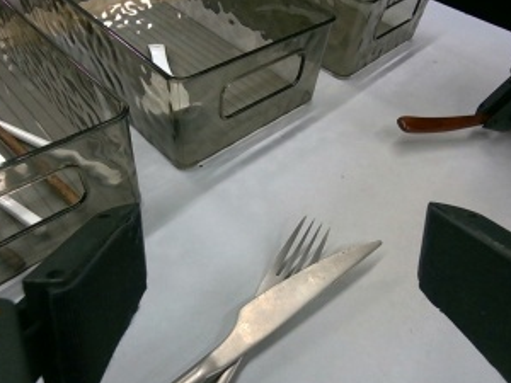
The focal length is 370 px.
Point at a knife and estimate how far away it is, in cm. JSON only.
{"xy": [269, 310], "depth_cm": 19.8}
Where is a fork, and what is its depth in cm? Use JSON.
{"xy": [292, 261], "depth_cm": 22.6}
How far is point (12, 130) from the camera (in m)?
0.268
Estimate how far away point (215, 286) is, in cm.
21.4
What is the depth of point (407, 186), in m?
0.282
